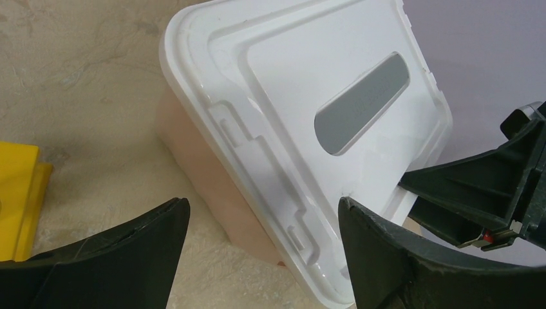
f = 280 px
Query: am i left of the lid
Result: Yes.
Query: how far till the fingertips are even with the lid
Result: Around 2.8 inches.
